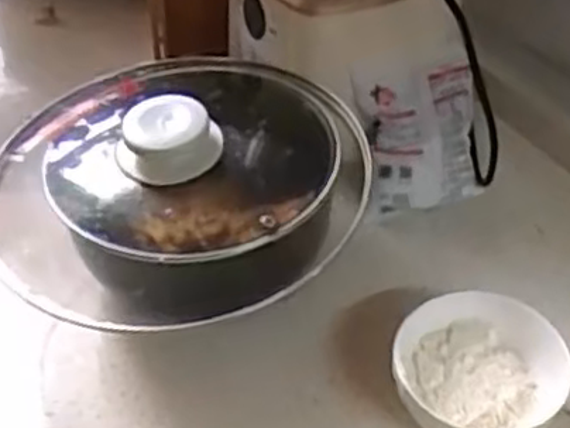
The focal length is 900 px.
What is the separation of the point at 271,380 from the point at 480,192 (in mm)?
285

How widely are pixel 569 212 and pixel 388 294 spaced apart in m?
0.21

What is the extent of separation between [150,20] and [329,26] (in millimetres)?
443

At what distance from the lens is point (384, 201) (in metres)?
0.83

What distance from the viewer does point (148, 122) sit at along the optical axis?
2.257 feet

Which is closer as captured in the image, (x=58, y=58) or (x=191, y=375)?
(x=191, y=375)

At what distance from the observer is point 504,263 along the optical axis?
2.600 feet

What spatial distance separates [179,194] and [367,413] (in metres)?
0.22

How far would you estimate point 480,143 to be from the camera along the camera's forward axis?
2.724 feet

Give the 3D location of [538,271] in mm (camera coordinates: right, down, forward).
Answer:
(222, 51, 789)

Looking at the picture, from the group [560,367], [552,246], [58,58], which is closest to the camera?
[560,367]

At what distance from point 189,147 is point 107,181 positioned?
0.16 meters

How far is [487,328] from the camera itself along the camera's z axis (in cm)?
69.1

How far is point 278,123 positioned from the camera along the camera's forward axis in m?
0.82

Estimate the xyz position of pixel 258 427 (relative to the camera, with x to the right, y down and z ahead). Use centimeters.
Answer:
(-2.0, 16.2, 68.3)

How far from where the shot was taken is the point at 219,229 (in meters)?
0.78

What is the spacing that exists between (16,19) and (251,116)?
21.51 inches

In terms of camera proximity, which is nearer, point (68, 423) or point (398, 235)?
point (68, 423)

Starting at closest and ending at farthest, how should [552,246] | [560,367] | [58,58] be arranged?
[560,367] → [552,246] → [58,58]

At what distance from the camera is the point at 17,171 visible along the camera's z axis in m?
0.88

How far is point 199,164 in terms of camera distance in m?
0.69

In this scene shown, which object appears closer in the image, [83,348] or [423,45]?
[83,348]

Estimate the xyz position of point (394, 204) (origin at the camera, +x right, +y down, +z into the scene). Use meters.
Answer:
(0.102, -0.009, 0.833)
